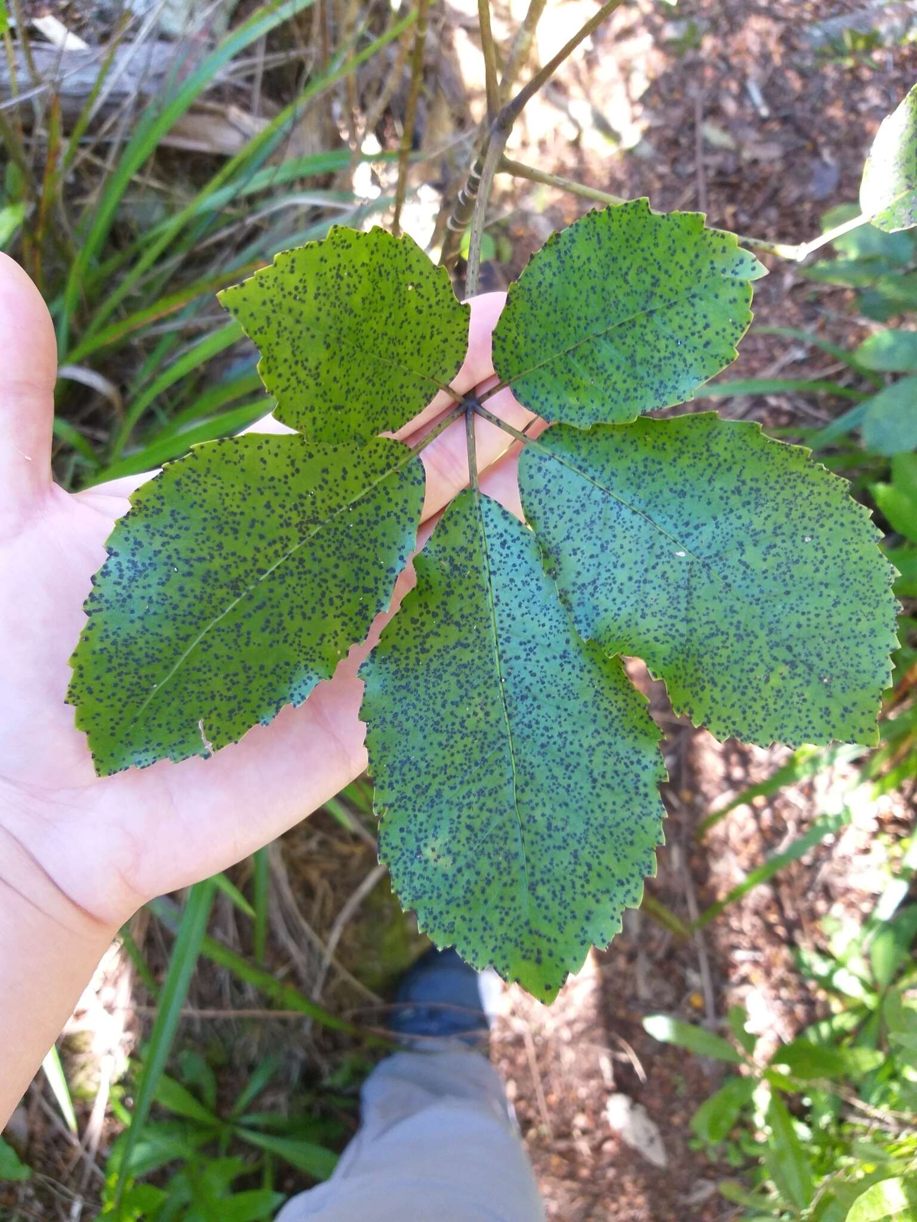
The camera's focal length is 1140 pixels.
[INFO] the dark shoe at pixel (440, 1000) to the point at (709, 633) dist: 86 cm
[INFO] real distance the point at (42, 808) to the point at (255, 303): 35 cm
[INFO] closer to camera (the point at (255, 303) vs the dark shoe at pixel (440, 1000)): the point at (255, 303)
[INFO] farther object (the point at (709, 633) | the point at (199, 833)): the point at (199, 833)
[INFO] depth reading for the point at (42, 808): 69 cm
